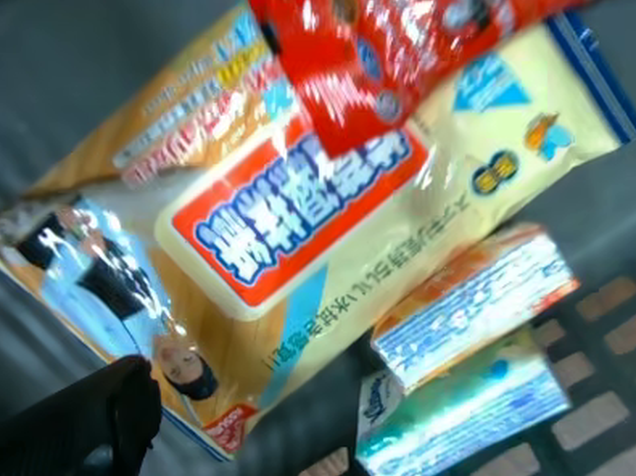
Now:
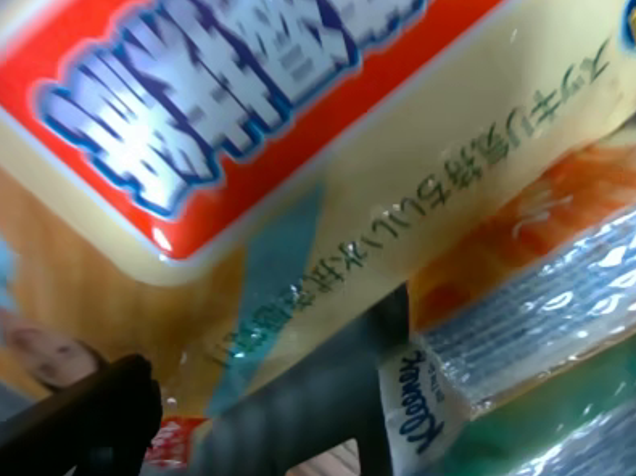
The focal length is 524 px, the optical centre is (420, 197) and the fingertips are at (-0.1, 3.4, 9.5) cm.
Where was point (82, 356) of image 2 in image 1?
[197, 363]
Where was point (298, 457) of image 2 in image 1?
[308, 462]
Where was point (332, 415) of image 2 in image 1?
[330, 434]
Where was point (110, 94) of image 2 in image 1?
[228, 225]
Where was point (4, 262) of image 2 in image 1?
[166, 310]
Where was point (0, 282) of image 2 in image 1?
[163, 320]
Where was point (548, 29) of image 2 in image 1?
[434, 188]
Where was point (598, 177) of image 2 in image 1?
[468, 259]
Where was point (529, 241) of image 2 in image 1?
[432, 291]
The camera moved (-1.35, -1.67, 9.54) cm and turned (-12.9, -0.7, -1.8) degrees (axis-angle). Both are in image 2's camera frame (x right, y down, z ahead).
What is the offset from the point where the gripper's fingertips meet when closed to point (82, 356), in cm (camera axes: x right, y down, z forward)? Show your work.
In image 1: (197, 363)
Lens distortion: small
With the camera's turn undone = (197, 363) rotated by (12.9, 0.7, 1.8) degrees = (211, 233)
Disparity in x = 211 - 82 = 129 px
Pixels from centre = 211 - 420 = -209 px
Depth = (focal length * move right - pixels from centre * move ahead) / disparity = (524 * (-1.35) - (-209) * 9.54) / 129 = (-707.4 - (-1993.86)) / 129 = 1286.46 / 129 = 10.0 cm
Right of the camera = (x - centre x) * depth / focal length = (82 - 420) * 10.0 / 524 = -6.5 cm
Down from the camera = (y - centre y) * depth / focal length = (356 - 197) * 10.0 / 524 = 3.0 cm
Offset = (right, down, depth) - fingertips = (-6.5, 3.0, 10.0) - (-0.1, 3.4, 9.5) = (-6.4, -0.4, 0.5) cm
If I closed now, would that point be between the fingertips? no
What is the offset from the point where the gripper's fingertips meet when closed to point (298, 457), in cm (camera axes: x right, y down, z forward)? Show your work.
In image 1: (308, 462)
Lens distortion: small
With the camera's turn undone = (308, 462) rotated by (12.9, 0.7, 1.8) degrees = (318, 323)
Disparity in y = 323 - 457 = -134 px
Pixels from centre = 323 - 197 = 126 px
Depth = (focal length * move down - pixels from centre * move ahead) / disparity = (524 * (-1.67) - 126 * 9.54) / (-134) = (-875.08 - 1202.04) / (-134) = -2077.12 / (-134) = 15.5 cm
Right of the camera = (x - centre x) * depth / focal length = (298 - 420) * 15.5 / 524 = -3.6 cm
Down from the camera = (y - centre y) * depth / focal length = (457 - 197) * 15.5 / 524 = 7.7 cm
Offset = (right, down, depth) - fingertips = (-3.6, 7.7, 15.5) - (-0.1, 3.4, 9.5) = (-3.5, 4.3, 6.0) cm
If I closed now, would that point be between the fingertips? no
